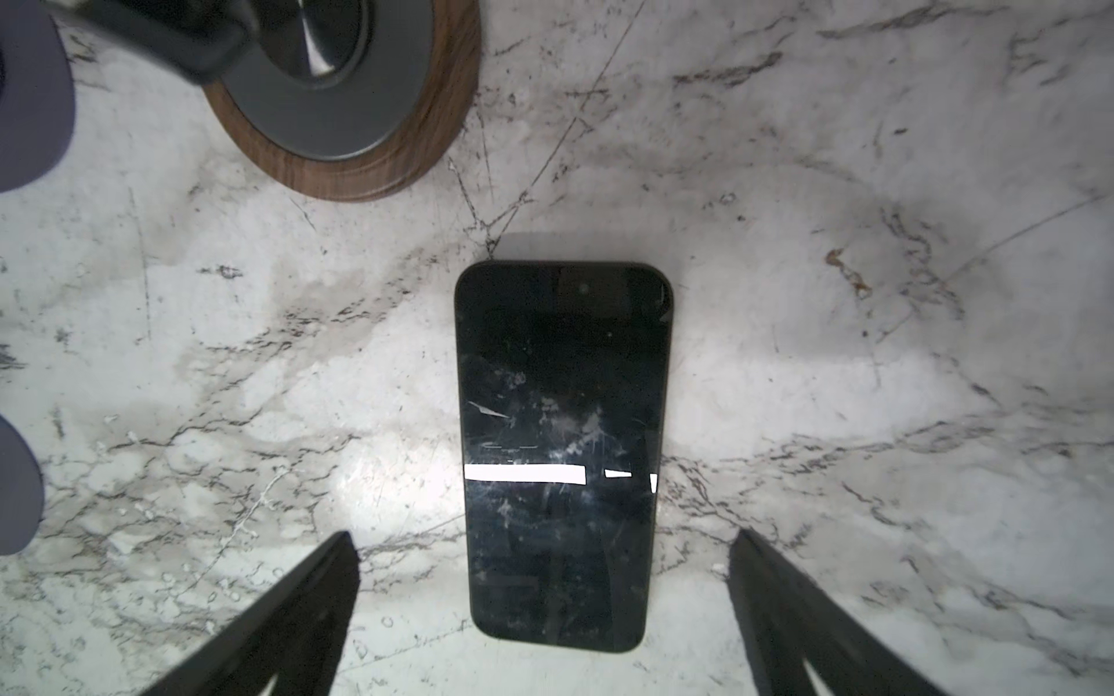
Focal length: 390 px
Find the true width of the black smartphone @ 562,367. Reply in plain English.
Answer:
The black smartphone @ 562,367: about 2.7 inches.
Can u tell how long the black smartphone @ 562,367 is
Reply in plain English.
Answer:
Estimated 5.7 inches.
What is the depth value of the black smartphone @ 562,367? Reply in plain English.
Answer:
5.1 inches, roughly.
